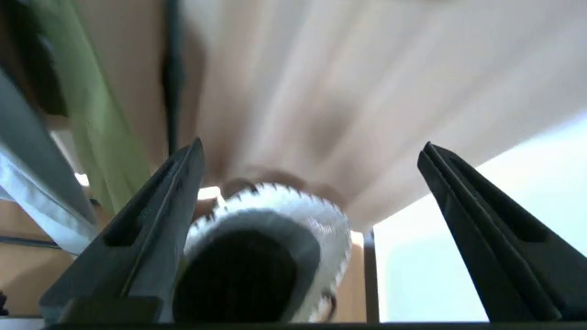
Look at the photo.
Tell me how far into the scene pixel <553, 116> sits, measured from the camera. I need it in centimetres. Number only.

68.2

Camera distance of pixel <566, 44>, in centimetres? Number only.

53.8

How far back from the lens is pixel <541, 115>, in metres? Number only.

0.684

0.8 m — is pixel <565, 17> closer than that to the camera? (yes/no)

yes

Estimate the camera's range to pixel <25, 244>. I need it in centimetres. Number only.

89.0

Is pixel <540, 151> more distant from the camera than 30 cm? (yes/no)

yes

